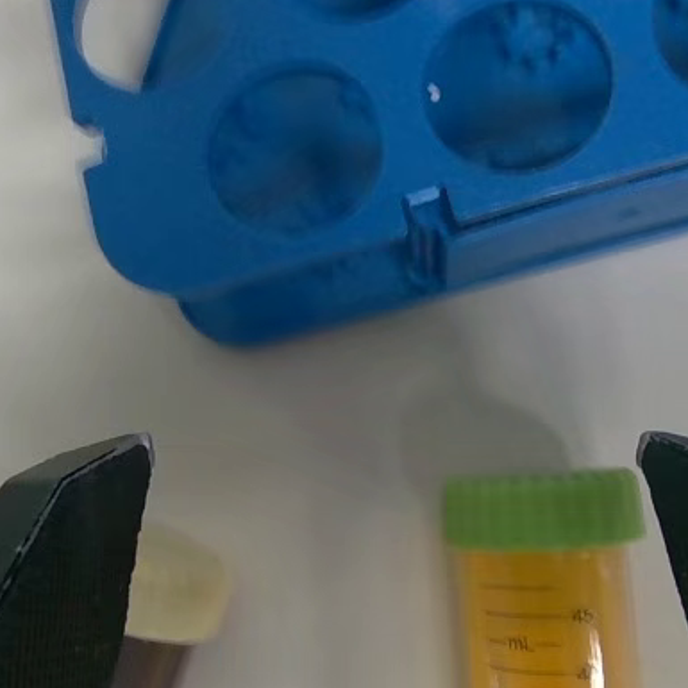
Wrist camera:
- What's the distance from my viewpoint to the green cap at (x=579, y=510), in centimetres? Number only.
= 11.3
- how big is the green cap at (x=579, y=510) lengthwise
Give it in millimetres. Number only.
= 31
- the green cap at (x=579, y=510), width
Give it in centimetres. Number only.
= 1.2
